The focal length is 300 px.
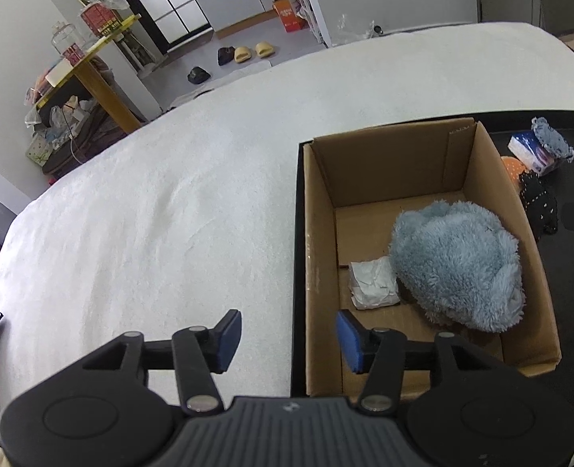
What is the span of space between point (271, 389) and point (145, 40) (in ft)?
10.874

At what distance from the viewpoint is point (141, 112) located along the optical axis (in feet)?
4.870

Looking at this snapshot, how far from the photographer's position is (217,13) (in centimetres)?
196.2

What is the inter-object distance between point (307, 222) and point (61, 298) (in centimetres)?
52.8

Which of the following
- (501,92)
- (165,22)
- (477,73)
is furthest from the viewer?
(165,22)

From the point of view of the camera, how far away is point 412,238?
7.73 inches

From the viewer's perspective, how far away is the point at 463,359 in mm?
77

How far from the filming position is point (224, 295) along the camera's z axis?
317mm

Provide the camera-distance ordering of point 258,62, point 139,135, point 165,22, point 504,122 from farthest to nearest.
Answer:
point 165,22
point 258,62
point 139,135
point 504,122

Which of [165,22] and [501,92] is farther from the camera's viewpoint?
[165,22]

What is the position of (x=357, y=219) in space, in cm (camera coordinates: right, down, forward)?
(6.9, -1.4, 28.8)

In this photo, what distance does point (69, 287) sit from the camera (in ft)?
1.468

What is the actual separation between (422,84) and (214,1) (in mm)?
2391

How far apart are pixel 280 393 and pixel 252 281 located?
12.2 cm

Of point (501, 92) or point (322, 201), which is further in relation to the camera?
point (501, 92)

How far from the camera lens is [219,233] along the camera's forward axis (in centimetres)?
36.9

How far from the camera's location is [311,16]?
1.333m

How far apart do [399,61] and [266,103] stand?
25.4cm

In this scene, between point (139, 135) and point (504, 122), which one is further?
point (139, 135)

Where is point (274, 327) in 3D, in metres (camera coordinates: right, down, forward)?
(-0.012, 0.090, 0.277)

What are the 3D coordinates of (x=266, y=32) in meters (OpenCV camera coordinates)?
(-0.157, -1.506, 1.857)

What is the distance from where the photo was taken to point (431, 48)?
0.430 m

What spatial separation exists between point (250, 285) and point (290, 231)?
74 mm
